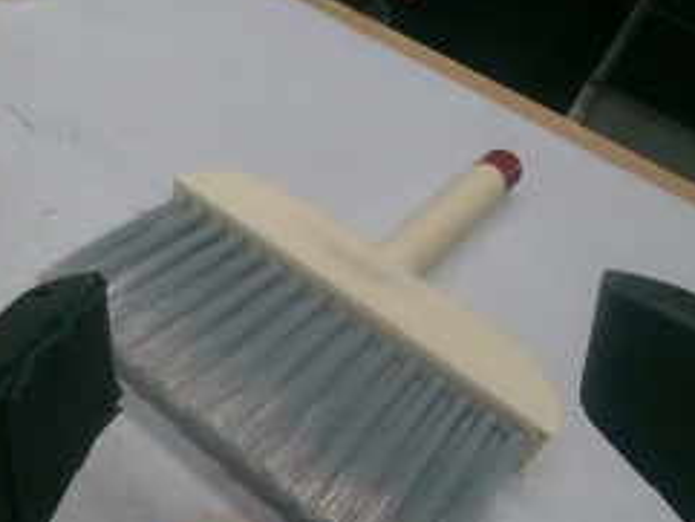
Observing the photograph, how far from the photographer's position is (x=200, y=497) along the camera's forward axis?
0.541ft

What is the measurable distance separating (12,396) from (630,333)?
0.266ft

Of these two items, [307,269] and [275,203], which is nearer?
[307,269]

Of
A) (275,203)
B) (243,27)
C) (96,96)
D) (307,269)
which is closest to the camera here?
(307,269)

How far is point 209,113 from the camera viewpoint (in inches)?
12.89

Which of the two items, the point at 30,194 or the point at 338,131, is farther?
the point at 338,131

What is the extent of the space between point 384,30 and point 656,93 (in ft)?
4.06

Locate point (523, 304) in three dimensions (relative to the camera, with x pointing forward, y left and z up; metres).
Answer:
(0.281, -0.076, -0.019)

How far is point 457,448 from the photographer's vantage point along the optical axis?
18.6 centimetres

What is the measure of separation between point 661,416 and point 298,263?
0.15 m

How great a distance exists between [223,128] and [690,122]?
5.053 ft

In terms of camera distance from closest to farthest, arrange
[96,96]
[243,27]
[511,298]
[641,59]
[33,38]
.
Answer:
[511,298] < [96,96] < [33,38] < [243,27] < [641,59]

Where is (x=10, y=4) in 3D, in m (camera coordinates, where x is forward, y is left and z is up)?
(0.356, 0.197, 0.150)

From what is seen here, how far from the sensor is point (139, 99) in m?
0.32

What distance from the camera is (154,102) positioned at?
31.9 cm

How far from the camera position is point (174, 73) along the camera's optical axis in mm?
349

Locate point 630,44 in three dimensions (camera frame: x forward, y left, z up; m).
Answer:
(1.559, -0.665, 0.512)

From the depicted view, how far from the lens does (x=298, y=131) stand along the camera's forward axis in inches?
13.44

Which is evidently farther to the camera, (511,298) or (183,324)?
(511,298)

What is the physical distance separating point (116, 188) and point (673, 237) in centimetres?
30.6

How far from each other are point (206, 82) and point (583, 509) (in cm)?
28.1

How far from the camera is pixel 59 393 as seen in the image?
7.6cm

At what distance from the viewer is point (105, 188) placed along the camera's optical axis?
0.833ft
